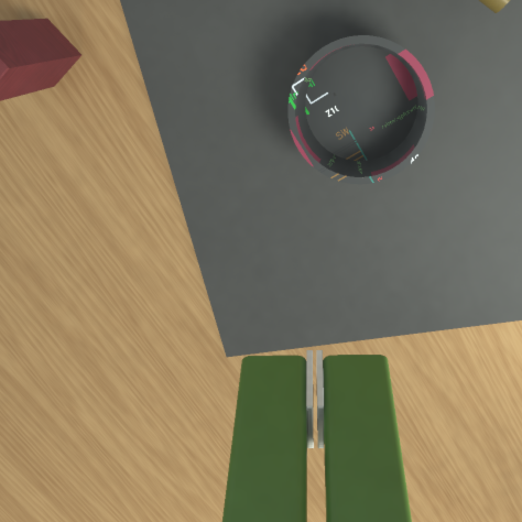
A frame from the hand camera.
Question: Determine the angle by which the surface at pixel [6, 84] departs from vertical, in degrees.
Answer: 0 degrees.

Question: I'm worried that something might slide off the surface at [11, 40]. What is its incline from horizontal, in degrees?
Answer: 90 degrees.

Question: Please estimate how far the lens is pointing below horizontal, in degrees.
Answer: 65 degrees.

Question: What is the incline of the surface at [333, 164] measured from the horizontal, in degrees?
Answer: 83 degrees.

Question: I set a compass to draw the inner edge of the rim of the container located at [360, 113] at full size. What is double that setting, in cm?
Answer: 8.5 centimetres.

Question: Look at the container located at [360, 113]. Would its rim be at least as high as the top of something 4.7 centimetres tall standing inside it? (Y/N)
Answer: N.

